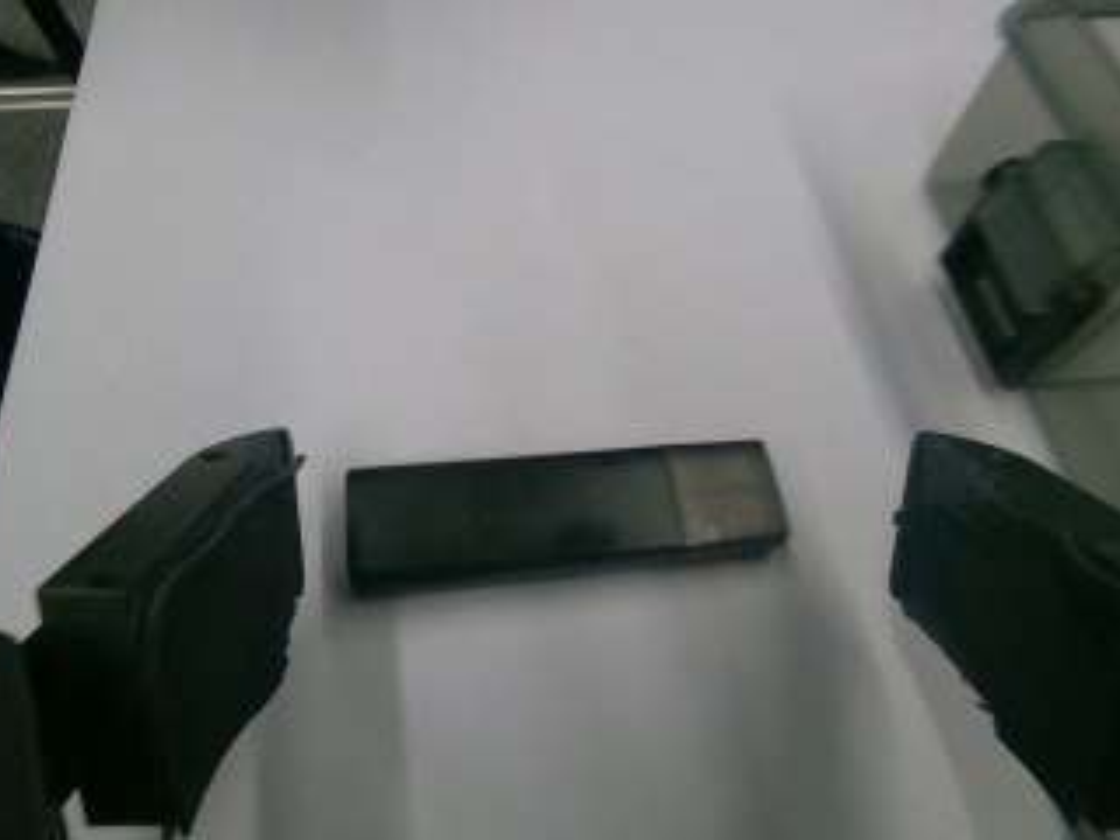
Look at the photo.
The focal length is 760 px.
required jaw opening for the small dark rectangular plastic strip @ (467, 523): 1.6 cm.
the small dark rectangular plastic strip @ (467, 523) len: 6.0 cm.
